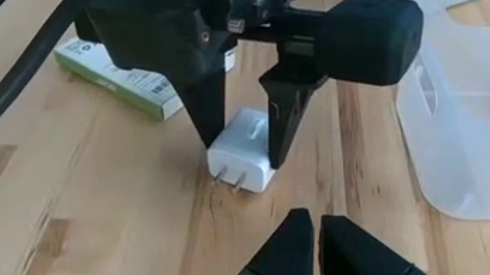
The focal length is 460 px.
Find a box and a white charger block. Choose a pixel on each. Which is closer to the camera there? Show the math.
Box: at (141, 88), depth ≈ 33.4 cm
White charger block: at (242, 168), depth ≈ 27.8 cm
Comparison: 27.8 < 33.4
Answer: white charger block
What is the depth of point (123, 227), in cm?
26.8
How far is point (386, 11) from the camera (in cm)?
20.9
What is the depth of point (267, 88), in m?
0.250
